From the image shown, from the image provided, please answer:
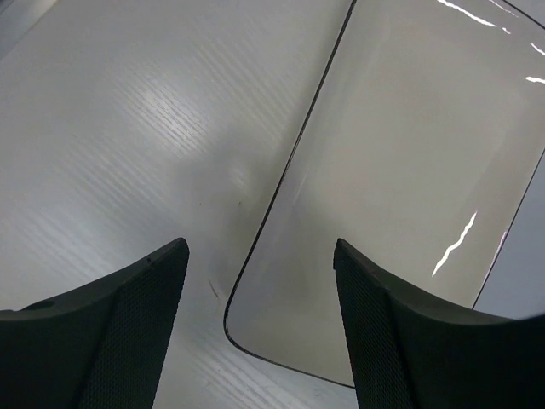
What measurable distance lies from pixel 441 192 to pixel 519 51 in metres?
0.111

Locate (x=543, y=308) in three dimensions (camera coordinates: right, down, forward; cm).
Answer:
(21.6, 8.0, 26.3)

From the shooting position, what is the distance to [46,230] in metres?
0.193

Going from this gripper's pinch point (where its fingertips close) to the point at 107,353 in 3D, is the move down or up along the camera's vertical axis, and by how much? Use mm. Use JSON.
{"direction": "down", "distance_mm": 18}

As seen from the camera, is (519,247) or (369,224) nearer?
(369,224)

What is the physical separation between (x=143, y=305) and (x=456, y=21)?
0.253m

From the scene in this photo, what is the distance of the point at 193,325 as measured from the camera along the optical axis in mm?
216

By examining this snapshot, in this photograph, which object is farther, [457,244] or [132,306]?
[457,244]

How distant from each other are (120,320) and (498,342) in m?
0.080

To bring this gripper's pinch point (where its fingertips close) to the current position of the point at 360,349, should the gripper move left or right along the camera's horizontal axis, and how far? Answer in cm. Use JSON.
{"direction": "right", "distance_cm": 3.3}

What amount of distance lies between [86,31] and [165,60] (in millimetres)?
44

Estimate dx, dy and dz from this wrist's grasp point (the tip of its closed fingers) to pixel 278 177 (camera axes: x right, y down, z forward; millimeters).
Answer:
(10, -36, 64)

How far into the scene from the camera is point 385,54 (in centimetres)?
21.5

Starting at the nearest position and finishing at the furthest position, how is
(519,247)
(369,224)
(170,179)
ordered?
(170,179)
(369,224)
(519,247)

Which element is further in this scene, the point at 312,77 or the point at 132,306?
the point at 312,77

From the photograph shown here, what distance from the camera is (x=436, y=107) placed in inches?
8.88

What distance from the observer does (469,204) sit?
24.0 centimetres

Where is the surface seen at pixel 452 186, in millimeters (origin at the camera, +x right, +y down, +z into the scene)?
(128, -15, 235)

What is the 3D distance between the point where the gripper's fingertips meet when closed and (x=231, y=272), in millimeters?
74

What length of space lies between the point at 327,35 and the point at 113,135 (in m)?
0.143

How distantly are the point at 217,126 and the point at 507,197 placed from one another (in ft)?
0.707

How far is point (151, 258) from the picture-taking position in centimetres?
11.2

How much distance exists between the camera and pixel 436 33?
0.718 feet

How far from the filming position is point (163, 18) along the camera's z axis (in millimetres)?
190

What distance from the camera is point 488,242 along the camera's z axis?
247 mm

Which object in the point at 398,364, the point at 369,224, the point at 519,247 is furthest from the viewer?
the point at 519,247

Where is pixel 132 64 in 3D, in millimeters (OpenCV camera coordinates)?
(-80, -82, 190)
